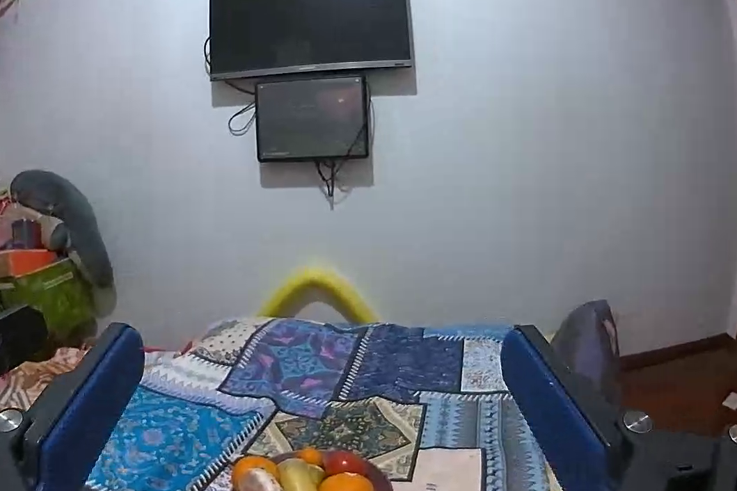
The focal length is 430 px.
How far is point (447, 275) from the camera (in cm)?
152.5
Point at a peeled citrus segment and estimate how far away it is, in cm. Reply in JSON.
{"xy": [257, 486], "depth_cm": 38.1}
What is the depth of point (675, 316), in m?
1.41
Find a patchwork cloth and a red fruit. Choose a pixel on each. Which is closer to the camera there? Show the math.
Patchwork cloth: at (291, 360), depth ≈ 76.8 cm
Red fruit: at (338, 461), depth ≈ 45.6 cm
Comparison: 45.6 < 76.8
Answer: red fruit
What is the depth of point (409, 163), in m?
1.49
